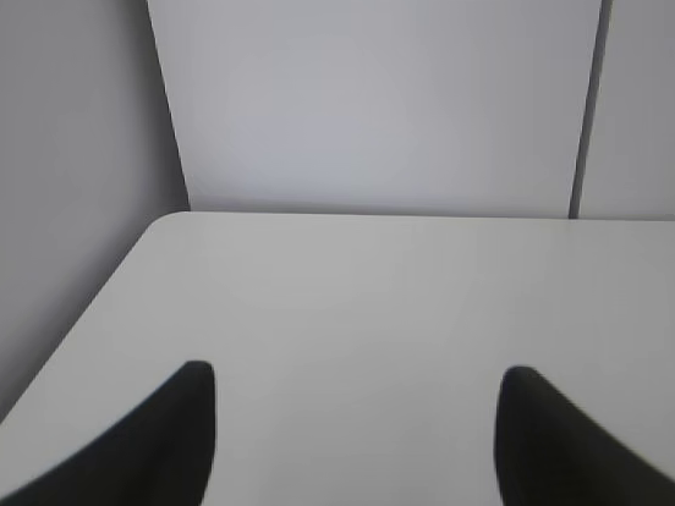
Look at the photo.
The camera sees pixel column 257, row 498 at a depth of 0.340 m.
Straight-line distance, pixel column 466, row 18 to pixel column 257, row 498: 0.396 m.
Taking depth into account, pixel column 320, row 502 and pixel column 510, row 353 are 0.168 m apart.
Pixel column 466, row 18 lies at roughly 0.496 m from the camera.
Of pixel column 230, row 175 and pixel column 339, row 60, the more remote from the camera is pixel column 230, row 175.
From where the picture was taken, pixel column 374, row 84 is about 0.542 m away.
